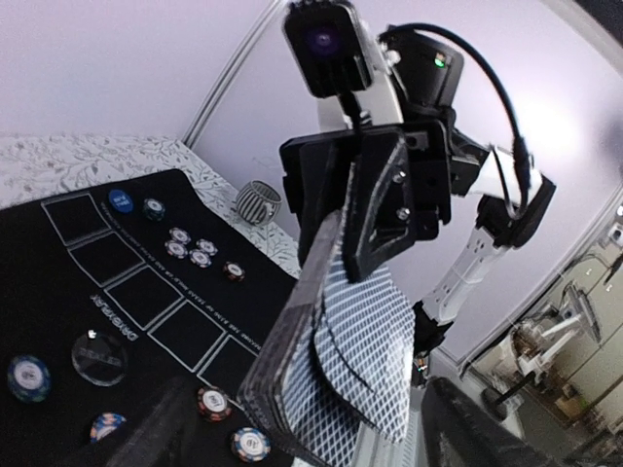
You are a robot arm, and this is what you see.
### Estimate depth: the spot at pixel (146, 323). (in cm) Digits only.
35.9

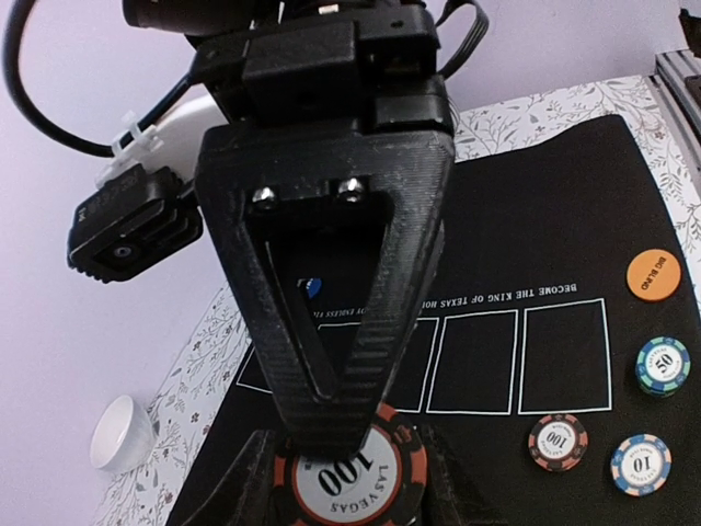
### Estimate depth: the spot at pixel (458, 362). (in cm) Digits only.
30.2

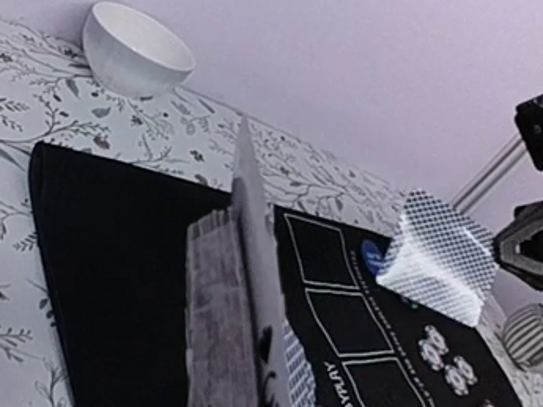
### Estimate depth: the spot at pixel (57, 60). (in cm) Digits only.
49.1

